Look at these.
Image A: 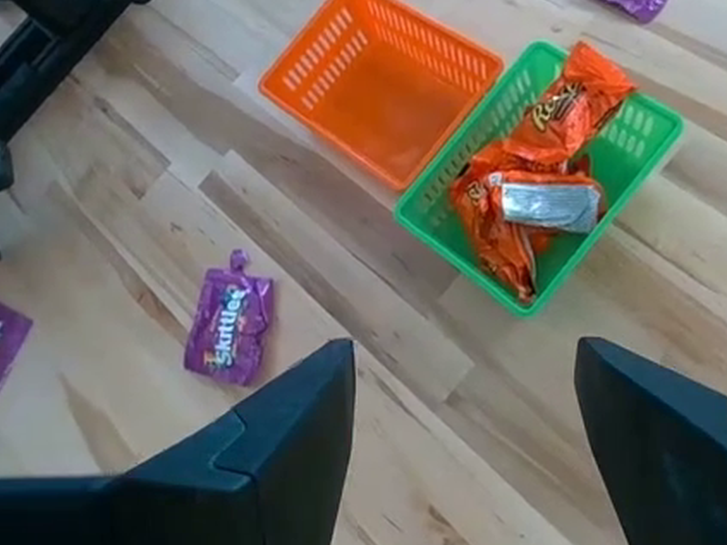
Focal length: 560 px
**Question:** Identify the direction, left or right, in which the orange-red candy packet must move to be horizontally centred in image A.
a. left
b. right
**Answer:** a

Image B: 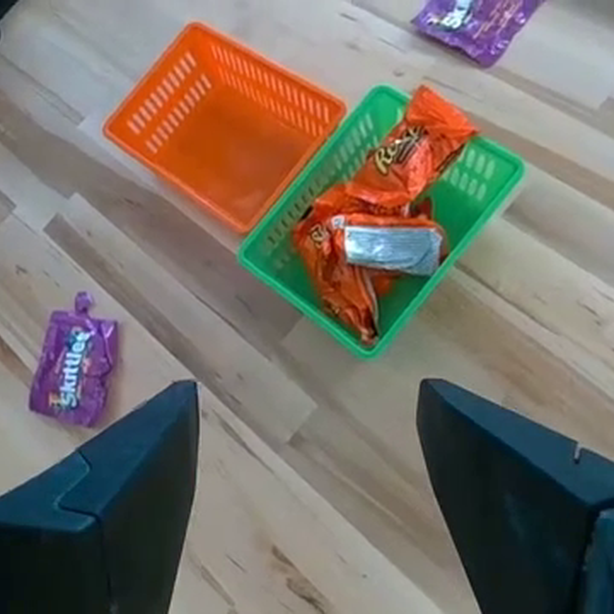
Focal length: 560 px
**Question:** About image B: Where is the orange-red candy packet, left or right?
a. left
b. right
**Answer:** b

